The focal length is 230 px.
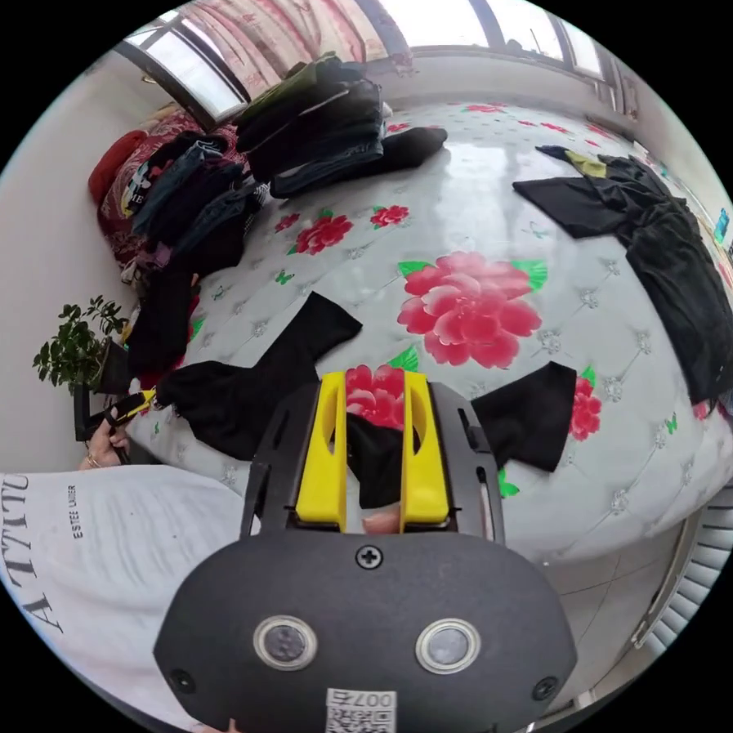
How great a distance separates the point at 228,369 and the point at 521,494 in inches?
21.83

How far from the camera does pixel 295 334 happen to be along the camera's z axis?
42.9 centimetres

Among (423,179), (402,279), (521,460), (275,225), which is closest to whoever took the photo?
(521,460)

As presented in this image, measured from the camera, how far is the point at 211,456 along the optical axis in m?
0.397

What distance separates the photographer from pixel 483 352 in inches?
12.09

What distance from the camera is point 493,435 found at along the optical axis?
256 millimetres

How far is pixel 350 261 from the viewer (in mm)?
463

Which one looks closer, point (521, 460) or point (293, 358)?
point (521, 460)

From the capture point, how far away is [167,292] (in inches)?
22.51

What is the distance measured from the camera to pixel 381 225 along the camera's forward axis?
0.478 metres

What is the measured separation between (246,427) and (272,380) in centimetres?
10.2

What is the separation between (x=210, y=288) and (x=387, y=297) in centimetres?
64.1

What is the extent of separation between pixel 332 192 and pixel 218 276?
1.559 ft

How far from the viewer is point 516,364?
285 millimetres

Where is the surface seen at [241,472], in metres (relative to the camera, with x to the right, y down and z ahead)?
(-0.232, 0.195, 0.359)

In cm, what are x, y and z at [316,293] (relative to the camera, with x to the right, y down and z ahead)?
(-10.1, -15.0, 45.3)

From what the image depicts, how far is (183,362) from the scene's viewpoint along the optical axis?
0.562 m

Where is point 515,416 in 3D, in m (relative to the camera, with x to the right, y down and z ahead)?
(0.194, 0.062, 0.260)

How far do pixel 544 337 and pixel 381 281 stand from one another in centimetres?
29.3

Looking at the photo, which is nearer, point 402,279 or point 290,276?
point 402,279

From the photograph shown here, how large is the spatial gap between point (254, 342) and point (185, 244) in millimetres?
589

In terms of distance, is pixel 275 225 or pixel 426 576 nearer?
pixel 426 576

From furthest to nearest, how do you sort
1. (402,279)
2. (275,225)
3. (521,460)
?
(275,225) → (402,279) → (521,460)
